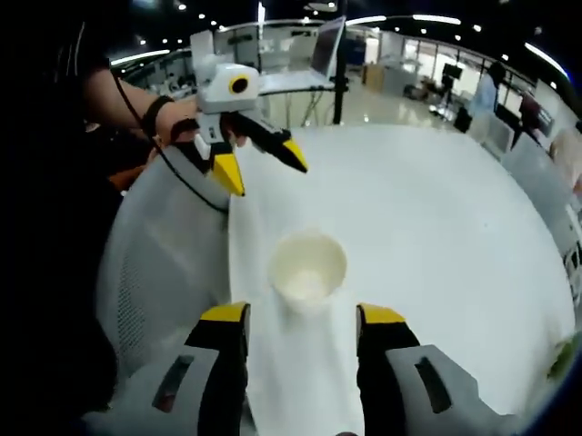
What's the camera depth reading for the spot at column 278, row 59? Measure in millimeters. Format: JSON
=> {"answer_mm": 3711}
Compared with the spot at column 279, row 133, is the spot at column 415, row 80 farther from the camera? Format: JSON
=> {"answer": true}
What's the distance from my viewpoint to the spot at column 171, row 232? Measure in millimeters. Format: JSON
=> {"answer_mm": 229}
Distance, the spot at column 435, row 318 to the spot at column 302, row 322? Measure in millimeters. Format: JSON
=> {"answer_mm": 201}
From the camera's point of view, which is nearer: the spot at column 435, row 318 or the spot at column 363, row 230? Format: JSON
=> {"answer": "spot at column 435, row 318"}
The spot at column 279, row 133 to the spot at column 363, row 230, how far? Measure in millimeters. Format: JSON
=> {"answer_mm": 206}
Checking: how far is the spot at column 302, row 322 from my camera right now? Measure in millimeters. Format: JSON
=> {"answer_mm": 228}
